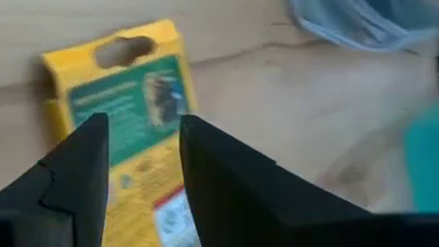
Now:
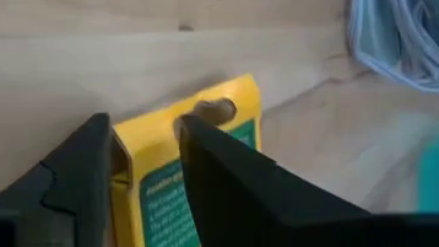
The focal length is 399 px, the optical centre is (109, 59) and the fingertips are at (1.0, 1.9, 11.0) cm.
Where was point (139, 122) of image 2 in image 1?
[66, 52]
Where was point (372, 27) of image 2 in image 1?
out of view
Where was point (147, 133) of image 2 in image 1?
[73, 59]
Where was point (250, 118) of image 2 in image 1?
[171, 53]
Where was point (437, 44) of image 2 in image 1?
[373, 8]
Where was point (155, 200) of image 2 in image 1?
[84, 110]
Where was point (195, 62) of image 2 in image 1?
[122, 10]
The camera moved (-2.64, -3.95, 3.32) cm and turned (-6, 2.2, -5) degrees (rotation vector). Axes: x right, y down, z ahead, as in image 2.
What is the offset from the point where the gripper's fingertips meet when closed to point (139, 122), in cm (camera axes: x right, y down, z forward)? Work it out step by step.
In image 1: (66, 52)
Lens distortion: small
Without the rotation = (66, 52) rotated by (6, -2.2, 5) degrees = (53, 5)
Shift in y = 5 - 122 = -117 px
Pixels from centre = 5 - 59 = -54 px
Depth = (focal length · move down - pixels from centre · move ahead) / shift = (399 · (-3.95) - (-54) · 3.32) / (-117) = (-1576.05 - (-179.28)) / (-117) = -1396.77 / (-117) = 11.9 cm
Right of the camera = (x - centre x) · depth / focal length = (139 - 109) · 11.9 / 399 = 0.9 cm
Down from the camera = (y - centre y) · depth / focal length = (122 - 59) · 11.9 / 399 = 1.9 cm
From the fingertips = (right, down, depth) - fingertips = (0.9, 1.9, 11.9) - (1.0, 1.9, 11.0) = (-0.1, 0.0, 0.9) cm
Between the fingers? maybe
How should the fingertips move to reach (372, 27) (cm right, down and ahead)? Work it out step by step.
In image 1: out of view, so can't triangulate
Estimated depth ≈ 23.8 cm
Right of the camera ≈ 15.9 cm
Down from the camera ≈ -1.9 cm
From the fingertips = (right, down, depth) - fingertips = (15.9, -1.9, 23.8) - (1.0, 1.9, 11.0) = (14.9, -3.8, 12.8) cm
Between the fingers? no
